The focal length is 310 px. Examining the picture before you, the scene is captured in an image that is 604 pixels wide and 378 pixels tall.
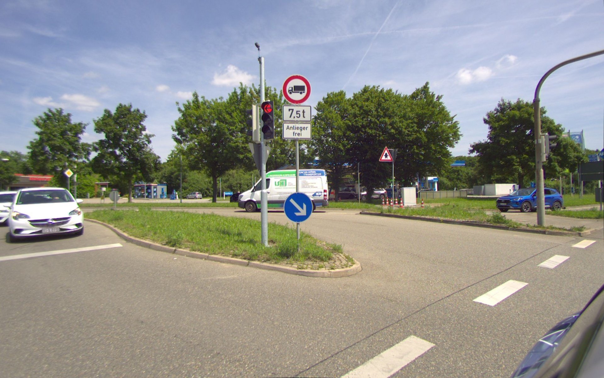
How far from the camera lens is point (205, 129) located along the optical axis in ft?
119

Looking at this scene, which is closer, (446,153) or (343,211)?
(343,211)

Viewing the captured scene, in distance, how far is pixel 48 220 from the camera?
27.6 feet

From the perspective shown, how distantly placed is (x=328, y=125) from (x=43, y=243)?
27493 millimetres

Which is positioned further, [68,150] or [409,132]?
[68,150]

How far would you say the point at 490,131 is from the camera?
42618mm

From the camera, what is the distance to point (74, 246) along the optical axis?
770 centimetres

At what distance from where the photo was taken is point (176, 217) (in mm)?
12545

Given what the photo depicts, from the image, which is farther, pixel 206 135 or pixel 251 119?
pixel 206 135

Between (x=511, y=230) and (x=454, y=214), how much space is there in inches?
130

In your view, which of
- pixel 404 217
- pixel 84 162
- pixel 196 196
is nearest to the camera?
pixel 404 217

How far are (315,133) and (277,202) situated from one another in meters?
12.5

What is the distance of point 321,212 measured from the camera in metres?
18.3

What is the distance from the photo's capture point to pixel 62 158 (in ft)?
120

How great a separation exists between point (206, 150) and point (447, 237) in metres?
28.8

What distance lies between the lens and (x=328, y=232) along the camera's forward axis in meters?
10.3

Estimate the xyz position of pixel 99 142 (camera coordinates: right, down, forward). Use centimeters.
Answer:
(-2384, -496, 3754)

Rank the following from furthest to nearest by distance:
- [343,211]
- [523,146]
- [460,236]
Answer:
[523,146], [343,211], [460,236]

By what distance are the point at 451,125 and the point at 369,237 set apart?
26.0 m

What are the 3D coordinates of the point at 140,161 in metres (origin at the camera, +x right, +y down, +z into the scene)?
(-18.84, -2.72, 37.35)

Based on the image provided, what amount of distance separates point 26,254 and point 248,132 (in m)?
5.48

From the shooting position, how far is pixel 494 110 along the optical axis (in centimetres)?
4002

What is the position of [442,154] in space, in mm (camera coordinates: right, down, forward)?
(13902, -2891, 30046)
